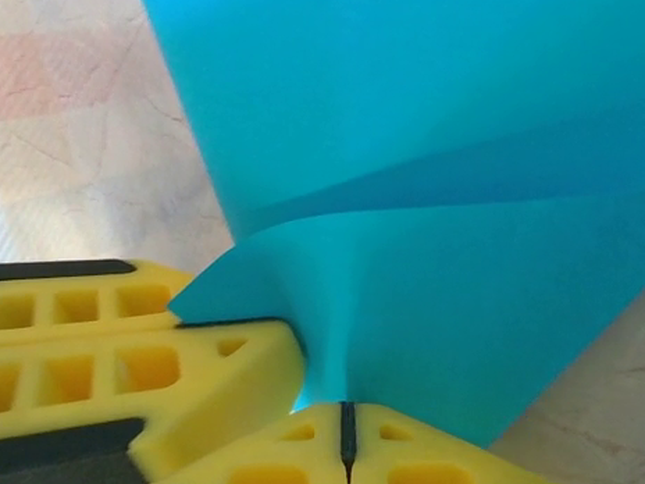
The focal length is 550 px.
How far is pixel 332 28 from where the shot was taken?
3.06 inches

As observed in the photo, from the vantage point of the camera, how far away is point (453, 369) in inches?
3.07

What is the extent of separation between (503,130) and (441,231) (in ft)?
0.051

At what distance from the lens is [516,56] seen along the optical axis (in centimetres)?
6.0

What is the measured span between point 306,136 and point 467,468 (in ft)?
0.179

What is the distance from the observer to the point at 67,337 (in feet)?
0.316

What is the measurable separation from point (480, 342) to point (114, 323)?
6.5cm

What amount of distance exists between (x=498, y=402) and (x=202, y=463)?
0.135 feet

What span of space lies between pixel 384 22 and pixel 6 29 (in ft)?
0.565

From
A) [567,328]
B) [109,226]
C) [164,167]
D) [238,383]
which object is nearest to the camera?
[567,328]

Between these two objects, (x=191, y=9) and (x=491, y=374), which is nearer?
(x=491, y=374)

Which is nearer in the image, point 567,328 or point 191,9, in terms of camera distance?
point 567,328

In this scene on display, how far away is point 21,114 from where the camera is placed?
0.683 ft

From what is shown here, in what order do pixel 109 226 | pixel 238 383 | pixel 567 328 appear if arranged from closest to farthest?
pixel 567 328, pixel 238 383, pixel 109 226

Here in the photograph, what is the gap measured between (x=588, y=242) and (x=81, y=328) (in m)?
0.084

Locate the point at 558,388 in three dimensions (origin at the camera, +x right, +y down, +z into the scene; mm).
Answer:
(32, 20, 73)

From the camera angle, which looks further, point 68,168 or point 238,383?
point 68,168

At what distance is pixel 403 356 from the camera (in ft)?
0.270

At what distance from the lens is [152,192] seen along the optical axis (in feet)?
0.477

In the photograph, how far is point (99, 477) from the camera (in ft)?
0.254

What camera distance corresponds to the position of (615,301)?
62 mm

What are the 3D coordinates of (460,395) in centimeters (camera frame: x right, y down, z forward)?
(2.0, 2.2, 7.9)

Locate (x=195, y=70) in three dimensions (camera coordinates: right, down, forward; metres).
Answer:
(-0.025, -0.034, 0.107)
